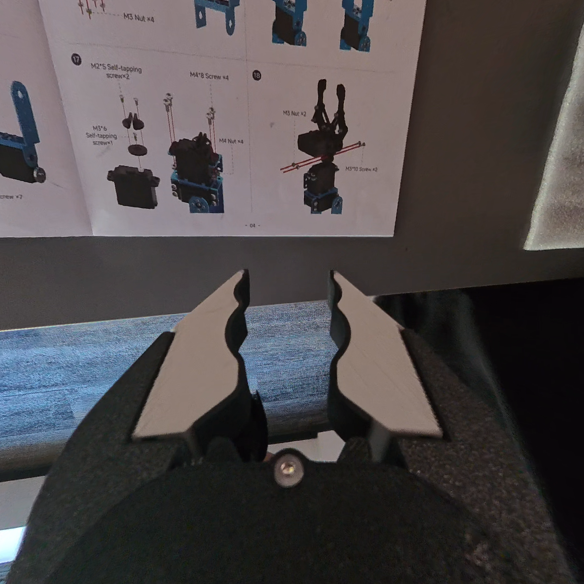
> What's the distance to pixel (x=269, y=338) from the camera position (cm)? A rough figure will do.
142 cm
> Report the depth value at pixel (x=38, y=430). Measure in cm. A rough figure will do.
143 cm
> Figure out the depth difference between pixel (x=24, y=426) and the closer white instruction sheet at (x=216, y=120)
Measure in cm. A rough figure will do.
125 cm
